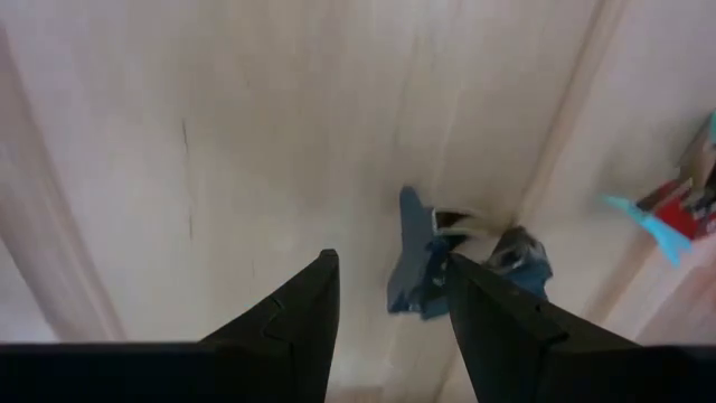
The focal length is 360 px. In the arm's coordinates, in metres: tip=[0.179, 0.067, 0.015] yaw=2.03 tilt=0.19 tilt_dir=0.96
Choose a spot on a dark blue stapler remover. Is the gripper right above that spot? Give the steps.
Dark blue stapler remover: pixel (416, 266)
Going straight down, the gripper lands at: (385, 235)
Offset right in the picture ≈ 0.009 m
Offset up in the picture ≈ -0.008 m
Picture right, in the arm's axes = (cos(yaw), sin(yaw)) = (cos(2.03), sin(2.03)) = (-0.443, 0.896)
Picture up, in the arm's axes = (-sin(yaw), cos(yaw)) = (-0.896, -0.443)
Move = offset right × picture right + offset up × picture up = 0.009 × (-0.443, 0.896) + (-0.008) × (-0.896, -0.443) = (0.003, 0.012) m
Goal = tip + move = (0.179, 0.067) + (0.003, 0.012) = (0.182, 0.079) m
Distance to move = √(0.003² + 0.012²) = 0.012 m
Lined up (within 0.02 m)? 0.012 < 0.02, so yes
